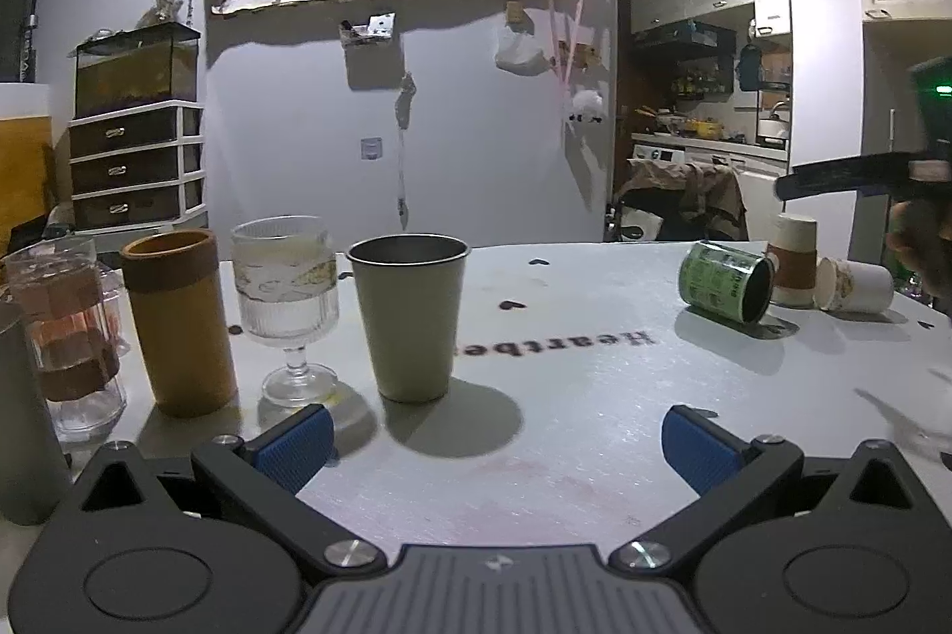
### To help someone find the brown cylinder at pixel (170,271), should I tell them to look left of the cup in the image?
yes

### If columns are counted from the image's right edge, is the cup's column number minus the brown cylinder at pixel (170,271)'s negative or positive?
negative

